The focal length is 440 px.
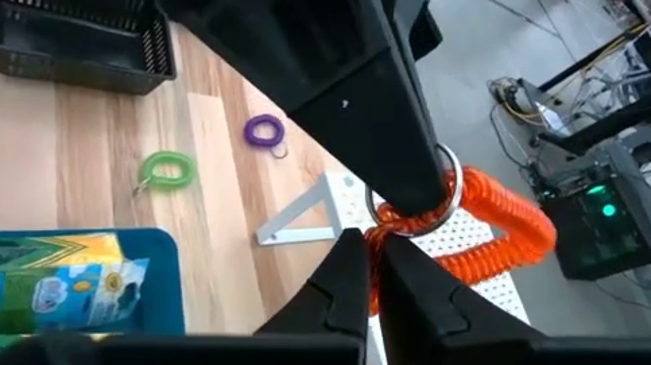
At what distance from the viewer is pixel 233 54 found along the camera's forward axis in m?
0.11

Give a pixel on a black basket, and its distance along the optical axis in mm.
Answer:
[74, 8], 449 mm

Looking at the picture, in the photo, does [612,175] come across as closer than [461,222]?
No

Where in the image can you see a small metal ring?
[452,189]

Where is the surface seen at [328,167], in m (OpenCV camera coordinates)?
(0.004, -0.020, 0.591)

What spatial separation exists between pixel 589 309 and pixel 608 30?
134.64 inches

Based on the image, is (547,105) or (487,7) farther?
(487,7)

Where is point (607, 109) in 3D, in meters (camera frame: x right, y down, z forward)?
(2.445, -0.631, 3.745)

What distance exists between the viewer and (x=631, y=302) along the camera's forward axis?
3.25 metres

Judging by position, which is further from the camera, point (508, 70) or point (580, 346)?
point (508, 70)

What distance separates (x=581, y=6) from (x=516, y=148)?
9.313ft

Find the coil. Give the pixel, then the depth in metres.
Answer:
[500,221], 0.108 metres

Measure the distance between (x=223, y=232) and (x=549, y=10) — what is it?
5732 millimetres

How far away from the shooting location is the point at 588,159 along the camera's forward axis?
327.3cm

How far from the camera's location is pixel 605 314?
2.92 meters

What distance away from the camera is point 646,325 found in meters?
3.21

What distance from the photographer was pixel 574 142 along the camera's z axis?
340.7 cm

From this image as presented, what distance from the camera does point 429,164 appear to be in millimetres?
99

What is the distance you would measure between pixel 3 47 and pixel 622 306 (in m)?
3.78

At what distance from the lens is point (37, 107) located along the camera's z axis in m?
0.40
